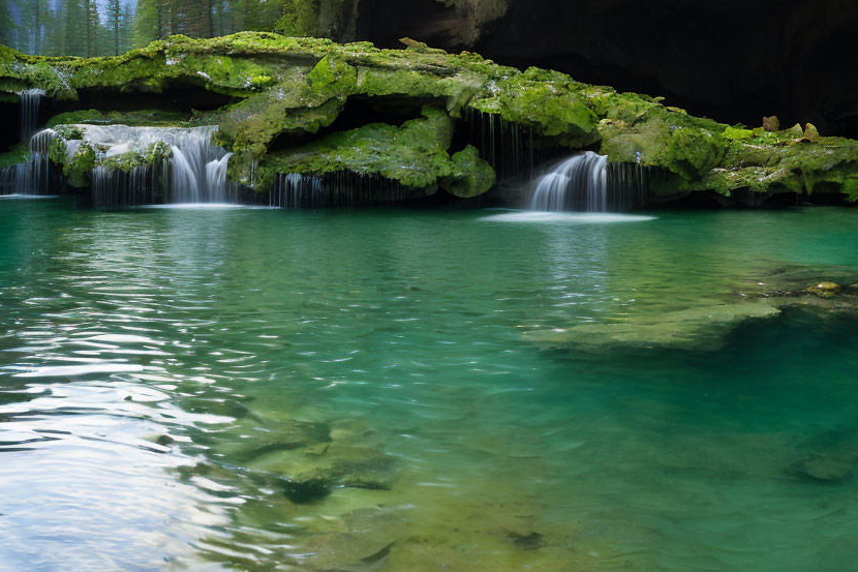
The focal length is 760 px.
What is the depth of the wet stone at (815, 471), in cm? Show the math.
Endpoints: (787, 468), (852, 468)
Real span ≈ 30.6 cm
Apparent span = 852 − 787 = 65 px
Distance = focal length × real span / apparent span = 760 × 30.6 / 65 = 357.8 cm
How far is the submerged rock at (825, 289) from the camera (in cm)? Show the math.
Endpoints: (807, 289), (840, 289)
Real span ≈ 32.3 cm
Apparent span = 840 − 807 = 33 px
Distance = focal length × real span / apparent span = 760 × 32.3 / 33 = 743.9 cm
